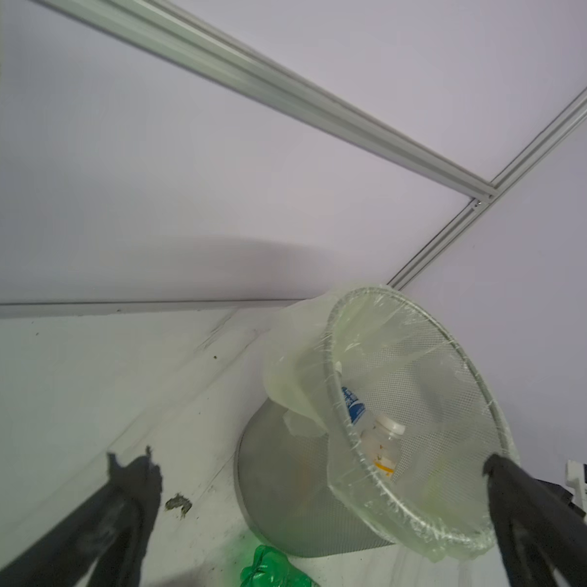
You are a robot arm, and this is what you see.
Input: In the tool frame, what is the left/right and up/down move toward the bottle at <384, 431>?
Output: 83mm right / 297mm down
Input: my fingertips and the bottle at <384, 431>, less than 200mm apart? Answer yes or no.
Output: no
